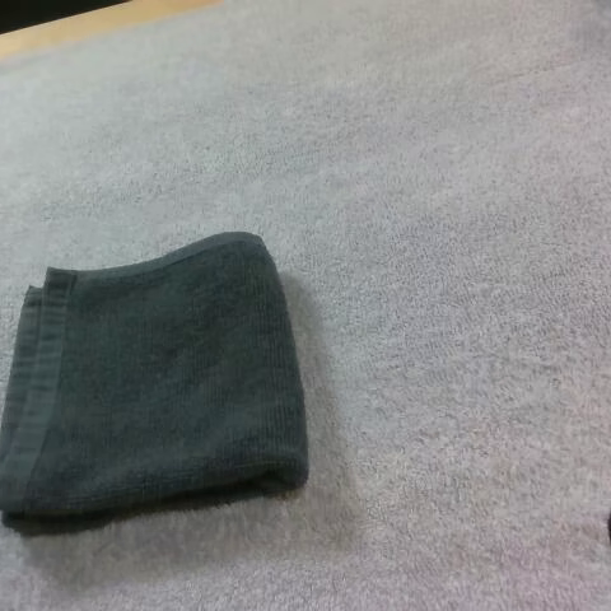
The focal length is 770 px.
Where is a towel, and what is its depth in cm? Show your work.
Position in the image: (154, 393)
Endpoints: (6, 395), (295, 357)
Span in the image = sqrt((295 - 6)**2 + (395 - 357)**2) = 291 px
True span ~ 14.3 cm
Distance from the camera = focal length * true span / span in the image = 770 * 14.3 / 291 = 37.8 cm
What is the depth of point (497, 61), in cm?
52.5
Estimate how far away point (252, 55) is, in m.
0.590
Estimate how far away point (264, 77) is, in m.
0.568
